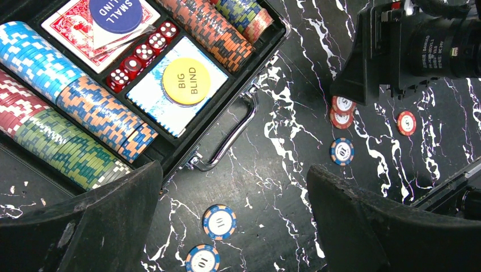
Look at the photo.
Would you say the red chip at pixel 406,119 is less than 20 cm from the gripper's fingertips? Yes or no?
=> No.
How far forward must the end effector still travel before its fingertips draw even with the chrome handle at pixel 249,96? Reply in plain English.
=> Projected onto the approach axis, the distance from the fingertips to the chrome handle at pixel 249,96 comes to 5.3 in.
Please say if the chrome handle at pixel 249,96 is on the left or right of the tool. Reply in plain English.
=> To reach the chrome handle at pixel 249,96, the hand has to go right.
